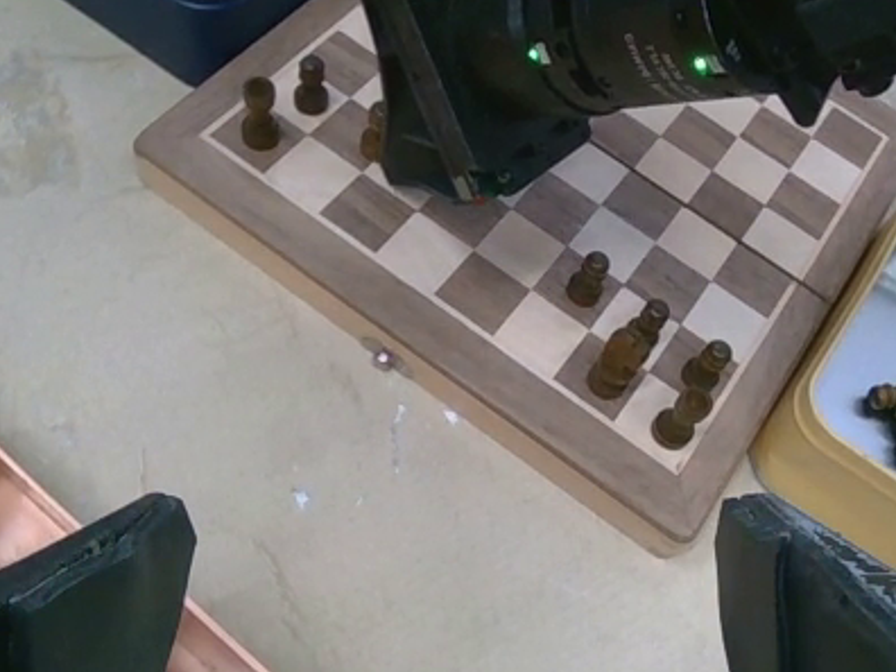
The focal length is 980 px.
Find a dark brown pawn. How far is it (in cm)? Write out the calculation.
Location: (259, 91)
Edge pixels: (260, 78), (260, 150)
Size in the image = 150 - 78 = 72 px
Actual size ≈ 3.2 cm
Distance from the camera = focal length × actual size / size in the image = 980 × 3.2 / 72 = 43.6 cm
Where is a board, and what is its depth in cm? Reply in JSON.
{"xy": [725, 200], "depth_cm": 46.8}
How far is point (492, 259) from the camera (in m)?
0.42
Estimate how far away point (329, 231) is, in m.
0.41
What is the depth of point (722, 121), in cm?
49.3
